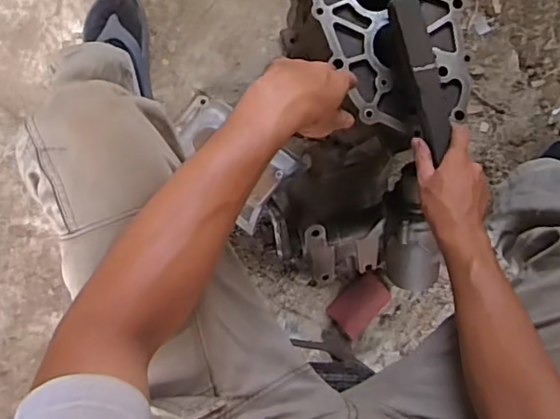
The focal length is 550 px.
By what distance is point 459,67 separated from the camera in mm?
683

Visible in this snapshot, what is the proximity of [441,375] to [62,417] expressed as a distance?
1.215ft

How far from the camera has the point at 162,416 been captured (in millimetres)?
438

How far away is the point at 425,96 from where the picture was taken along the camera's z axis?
0.627 meters

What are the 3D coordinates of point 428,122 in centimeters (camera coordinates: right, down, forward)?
(16.9, -9.8, 62.6)

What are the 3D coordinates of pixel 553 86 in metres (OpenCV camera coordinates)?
(0.468, -0.210, 0.944)

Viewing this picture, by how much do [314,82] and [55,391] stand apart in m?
0.303

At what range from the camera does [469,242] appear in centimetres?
55.5

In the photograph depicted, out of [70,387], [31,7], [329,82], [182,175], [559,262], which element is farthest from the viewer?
[31,7]

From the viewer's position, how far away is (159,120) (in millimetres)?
470

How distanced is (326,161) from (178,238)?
0.526 metres

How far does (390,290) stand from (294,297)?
0.158m

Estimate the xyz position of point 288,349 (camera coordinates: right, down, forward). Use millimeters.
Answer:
(9, 138, 545)

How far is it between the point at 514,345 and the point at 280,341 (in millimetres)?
213

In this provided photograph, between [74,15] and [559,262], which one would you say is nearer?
[559,262]

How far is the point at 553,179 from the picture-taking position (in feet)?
2.384

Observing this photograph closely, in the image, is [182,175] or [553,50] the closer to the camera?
[182,175]

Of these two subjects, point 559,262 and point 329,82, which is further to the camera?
point 559,262

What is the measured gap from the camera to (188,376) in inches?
17.32

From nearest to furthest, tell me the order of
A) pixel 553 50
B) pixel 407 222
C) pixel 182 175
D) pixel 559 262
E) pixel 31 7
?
pixel 182 175 < pixel 559 262 < pixel 407 222 < pixel 31 7 < pixel 553 50

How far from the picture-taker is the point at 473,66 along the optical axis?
0.944 meters

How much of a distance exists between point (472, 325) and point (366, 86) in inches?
12.52

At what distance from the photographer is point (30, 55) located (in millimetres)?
859
